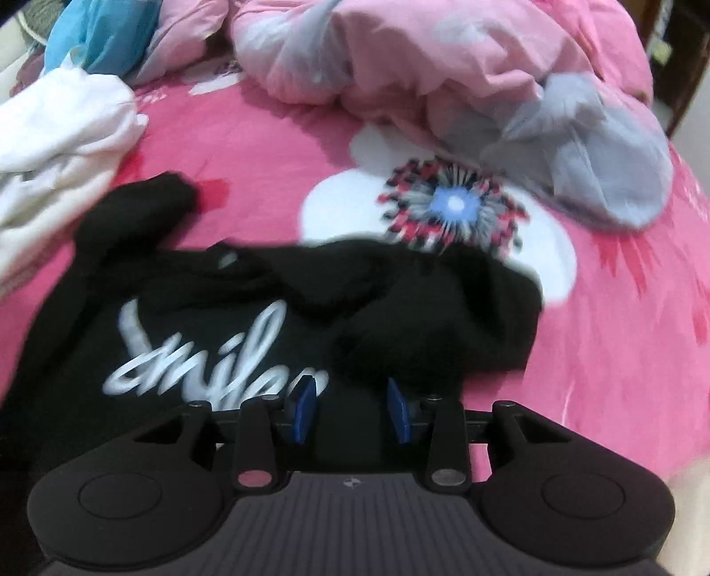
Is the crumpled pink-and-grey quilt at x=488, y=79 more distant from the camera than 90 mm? Yes.
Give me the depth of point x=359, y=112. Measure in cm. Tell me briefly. The estimated depth of point x=359, y=112 from the camera is 31.4 cm.
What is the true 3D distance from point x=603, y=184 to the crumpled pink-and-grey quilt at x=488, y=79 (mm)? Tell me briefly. distance from point x=603, y=184 to the crumpled pink-and-grey quilt at x=488, y=79 is roughly 156 mm
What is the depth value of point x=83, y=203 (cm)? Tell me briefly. The distance between the lens and point x=83, y=203 is 25.8 cm.
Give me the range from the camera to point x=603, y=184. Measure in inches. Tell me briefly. The distance between the lens and point x=603, y=184 is 9.3 in.
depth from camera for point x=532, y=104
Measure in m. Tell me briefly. The estimated depth of point x=532, y=104 from the camera is 0.207 m.
